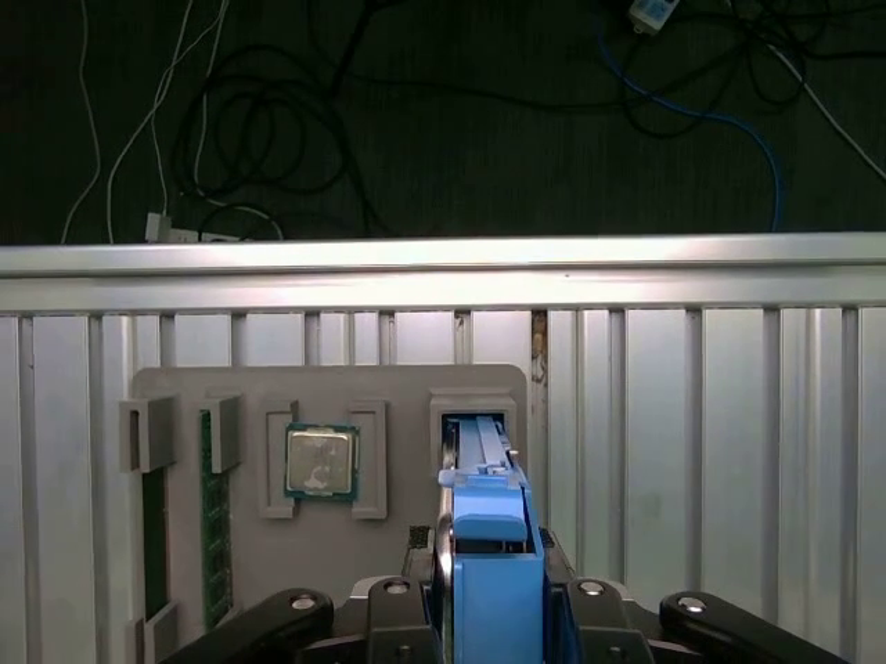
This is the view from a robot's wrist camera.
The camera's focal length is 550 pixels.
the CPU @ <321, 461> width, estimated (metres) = 0.036
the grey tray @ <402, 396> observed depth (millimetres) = 279
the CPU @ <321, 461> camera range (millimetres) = 270
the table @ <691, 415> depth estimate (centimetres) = 28.4
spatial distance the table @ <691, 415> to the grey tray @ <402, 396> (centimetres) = 15.1
